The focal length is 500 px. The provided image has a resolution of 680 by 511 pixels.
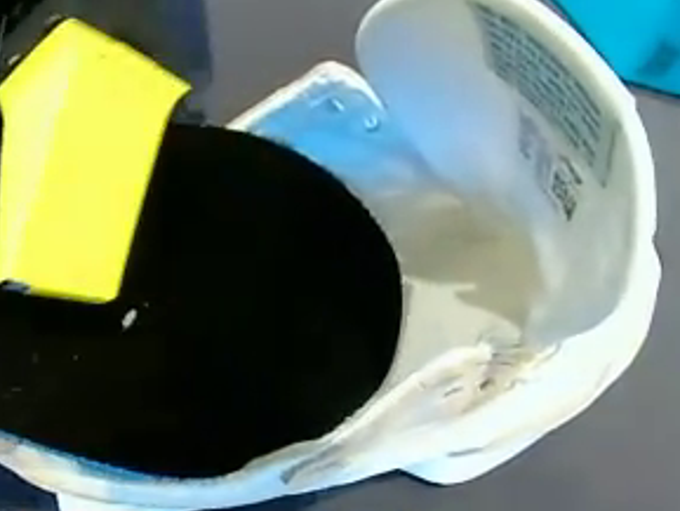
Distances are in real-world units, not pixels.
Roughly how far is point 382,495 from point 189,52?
0.880ft

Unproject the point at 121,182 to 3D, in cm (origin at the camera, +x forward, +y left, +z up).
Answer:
(6.6, 3.1, 1.1)

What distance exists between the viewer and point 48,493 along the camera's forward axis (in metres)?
0.155

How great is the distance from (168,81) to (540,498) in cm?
22.0

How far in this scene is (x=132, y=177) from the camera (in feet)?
0.220

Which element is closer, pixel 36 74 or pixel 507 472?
pixel 36 74

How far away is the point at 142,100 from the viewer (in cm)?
6.7

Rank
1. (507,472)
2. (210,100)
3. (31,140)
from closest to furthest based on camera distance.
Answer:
(31,140), (507,472), (210,100)

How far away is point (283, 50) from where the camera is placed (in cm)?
29.6

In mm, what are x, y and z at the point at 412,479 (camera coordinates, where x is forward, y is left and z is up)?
(190, -34, -90)

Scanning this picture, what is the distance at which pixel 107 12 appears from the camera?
0.210 ft

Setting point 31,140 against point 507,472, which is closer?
point 31,140

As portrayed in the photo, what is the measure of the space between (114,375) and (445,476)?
6.20 inches

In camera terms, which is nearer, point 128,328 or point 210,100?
point 128,328

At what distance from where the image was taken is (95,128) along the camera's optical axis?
6.1cm

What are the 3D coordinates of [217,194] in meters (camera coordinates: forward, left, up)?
(0.085, 0.021, 0.011)

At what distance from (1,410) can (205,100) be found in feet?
0.785

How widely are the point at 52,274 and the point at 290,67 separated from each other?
0.848 feet

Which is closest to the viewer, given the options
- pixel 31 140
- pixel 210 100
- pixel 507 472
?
pixel 31 140

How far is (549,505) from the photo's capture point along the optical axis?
0.196 m

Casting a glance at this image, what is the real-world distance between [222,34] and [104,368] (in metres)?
0.282

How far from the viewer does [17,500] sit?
15.0 centimetres

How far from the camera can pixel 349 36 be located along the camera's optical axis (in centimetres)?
31.4
